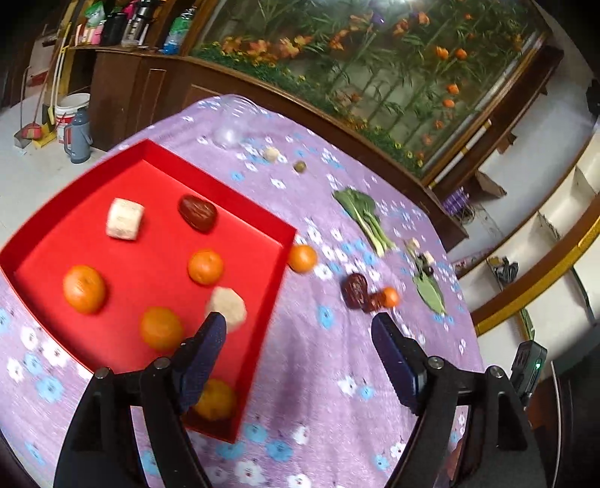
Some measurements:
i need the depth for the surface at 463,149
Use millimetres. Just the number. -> 1288
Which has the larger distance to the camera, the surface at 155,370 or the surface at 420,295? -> surface at 420,295
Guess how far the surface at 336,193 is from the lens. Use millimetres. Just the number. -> 455
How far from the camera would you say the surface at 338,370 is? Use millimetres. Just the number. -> 221
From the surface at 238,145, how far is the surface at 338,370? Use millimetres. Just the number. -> 400
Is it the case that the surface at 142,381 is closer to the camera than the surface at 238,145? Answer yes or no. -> yes
